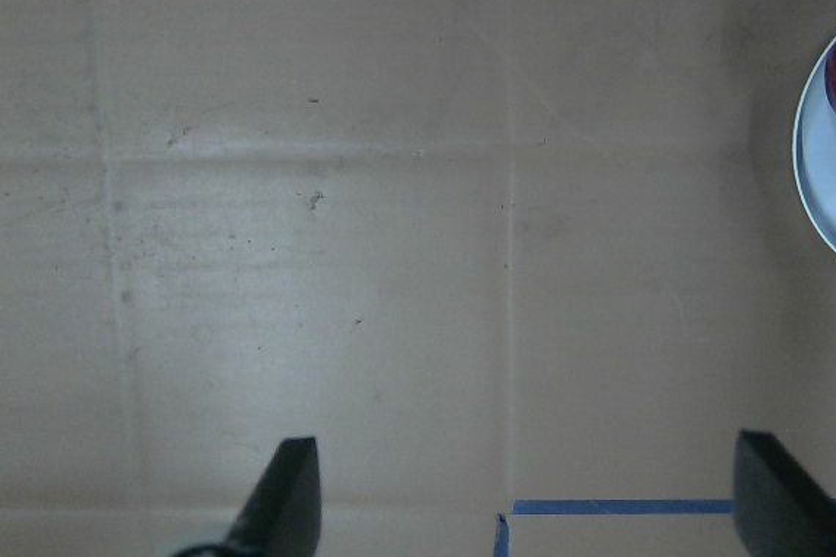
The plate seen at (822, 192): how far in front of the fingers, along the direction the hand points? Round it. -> Close to 10 inches.
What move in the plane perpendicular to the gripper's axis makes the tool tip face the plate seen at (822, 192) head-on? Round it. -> Adjust 8 inches to the right and 2 inches up.
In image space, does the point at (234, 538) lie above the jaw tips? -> No.
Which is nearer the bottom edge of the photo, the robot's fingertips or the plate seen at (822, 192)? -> The robot's fingertips are nearer the bottom of the photo than the plate seen at (822, 192).
